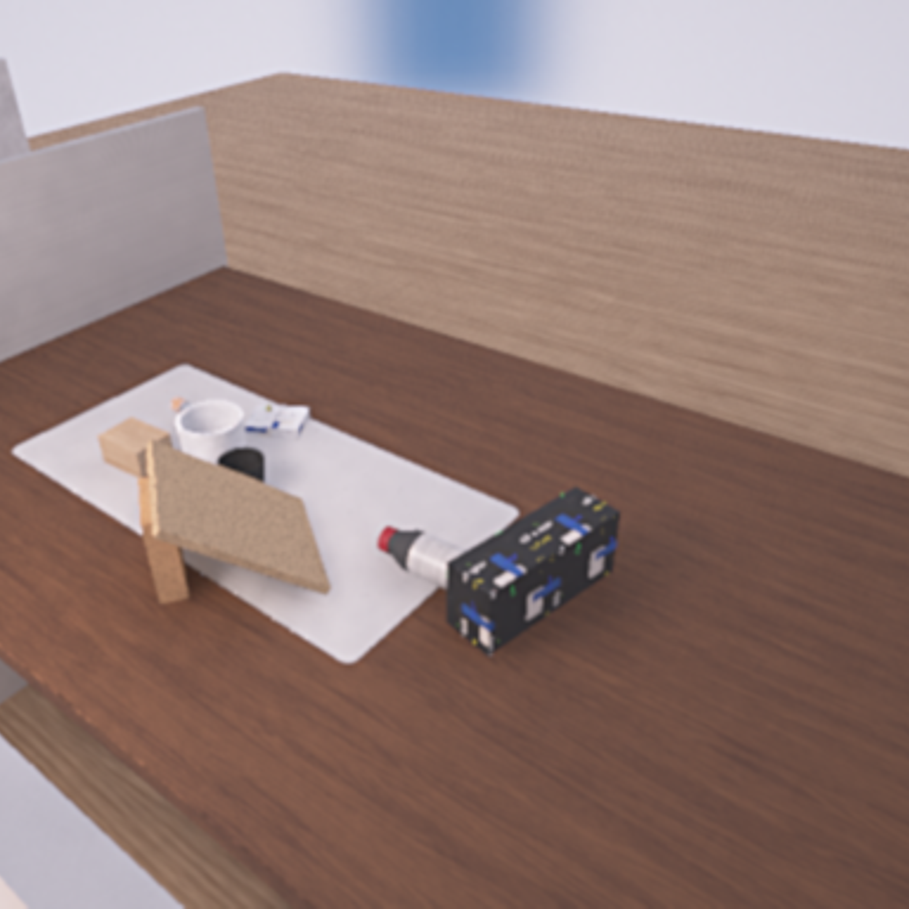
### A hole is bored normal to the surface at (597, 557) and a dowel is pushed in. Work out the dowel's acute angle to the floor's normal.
90°

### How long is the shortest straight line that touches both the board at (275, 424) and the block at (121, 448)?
10.1cm

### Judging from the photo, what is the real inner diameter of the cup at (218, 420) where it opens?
7.6cm

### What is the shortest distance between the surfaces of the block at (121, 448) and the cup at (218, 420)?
1.9cm

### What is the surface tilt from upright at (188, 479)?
53°

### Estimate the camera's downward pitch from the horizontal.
34°

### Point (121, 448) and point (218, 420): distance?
12.8cm

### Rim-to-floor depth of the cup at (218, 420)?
6.7cm

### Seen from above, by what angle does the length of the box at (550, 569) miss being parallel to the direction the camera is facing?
48°

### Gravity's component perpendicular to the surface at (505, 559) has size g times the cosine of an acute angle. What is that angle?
0°

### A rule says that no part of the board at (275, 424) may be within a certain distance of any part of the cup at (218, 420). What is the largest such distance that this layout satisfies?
3.3cm

